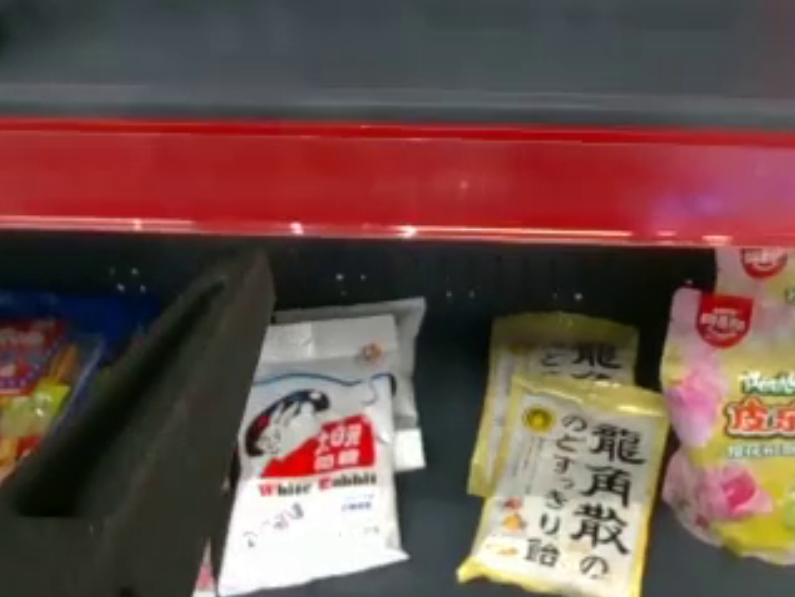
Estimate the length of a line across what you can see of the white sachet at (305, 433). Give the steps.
Actual size ≈ 21.2 cm
Opposite edges: (299, 323), (313, 581)
Size in pixels = sqrt((313 - 299)^2 + (581 - 323)^2) = 258 px
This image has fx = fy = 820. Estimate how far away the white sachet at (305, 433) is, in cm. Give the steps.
Distance = focal length * actual size / size in pixels = 820 * 21.2 / 258 = 67.4 cm
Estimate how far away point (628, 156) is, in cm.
28.2
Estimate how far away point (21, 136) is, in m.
0.29
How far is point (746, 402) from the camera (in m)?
0.55
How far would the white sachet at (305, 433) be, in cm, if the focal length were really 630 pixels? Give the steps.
Distance = focal length * actual size / size in pixels = 630 * 21.2 / 258 = 51.8 cm
